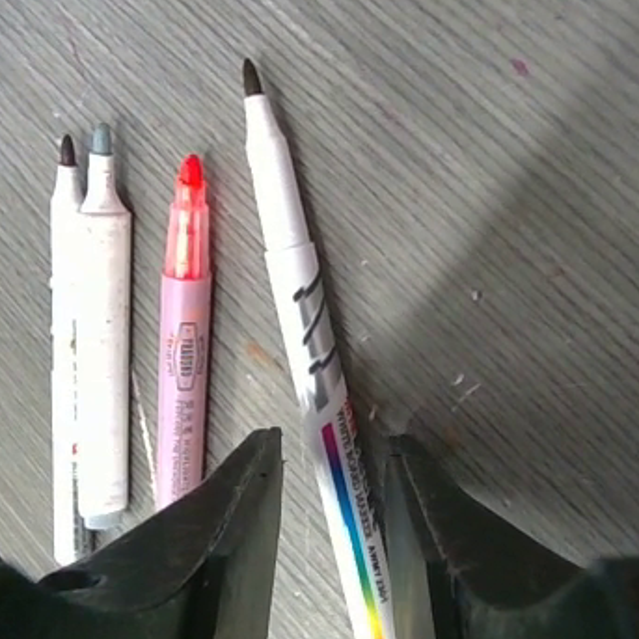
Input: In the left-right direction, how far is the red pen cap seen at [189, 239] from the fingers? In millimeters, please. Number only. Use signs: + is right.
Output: -30
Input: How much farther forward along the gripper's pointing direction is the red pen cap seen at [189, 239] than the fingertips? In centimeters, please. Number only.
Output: 3.7
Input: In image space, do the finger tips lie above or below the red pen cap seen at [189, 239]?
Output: below
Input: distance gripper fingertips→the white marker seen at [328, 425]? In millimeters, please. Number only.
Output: 5
